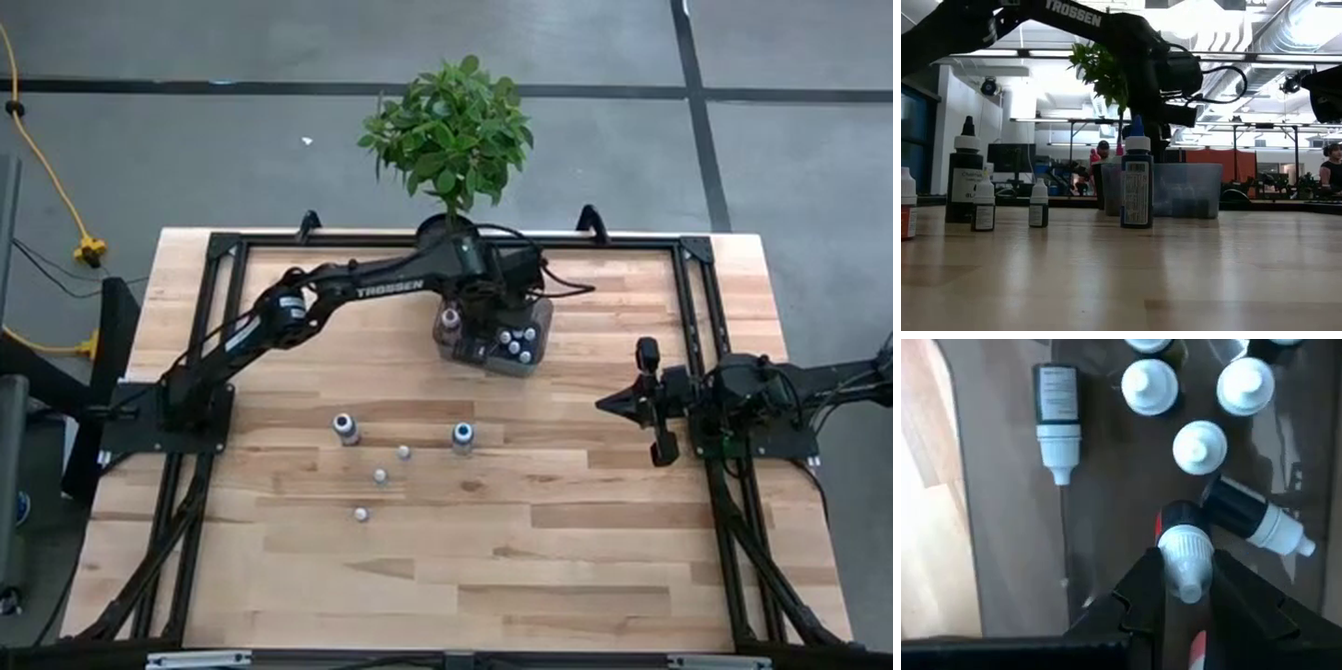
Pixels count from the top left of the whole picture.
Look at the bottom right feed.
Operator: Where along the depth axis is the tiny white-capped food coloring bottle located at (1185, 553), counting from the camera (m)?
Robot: about 0.099 m
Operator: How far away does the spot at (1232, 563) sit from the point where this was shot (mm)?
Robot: about 90 mm
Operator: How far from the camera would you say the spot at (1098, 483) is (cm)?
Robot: about 17.0 cm
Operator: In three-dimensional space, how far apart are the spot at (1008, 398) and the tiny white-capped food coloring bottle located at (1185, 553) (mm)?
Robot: about 120 mm
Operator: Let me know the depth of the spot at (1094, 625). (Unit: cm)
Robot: about 6.3 cm
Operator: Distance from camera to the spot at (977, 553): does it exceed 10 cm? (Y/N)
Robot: Y
